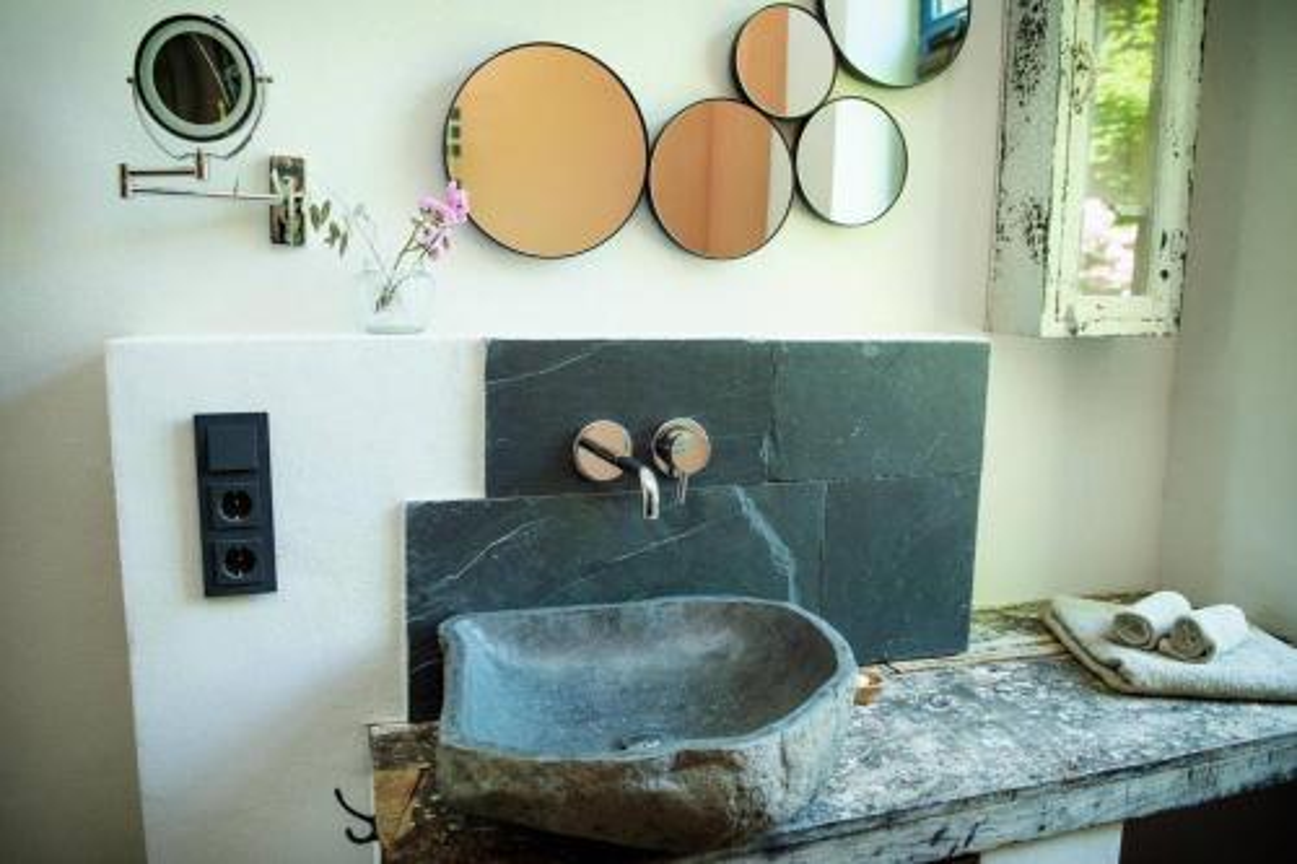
width of the round mirror with black frame near (548, 149) ... 0.9 feet
the dark grey stone tile near (603, 556) long side ... 1.7 feet
the stone sink basin near (644, 717) estimated length ... 1.5 feet
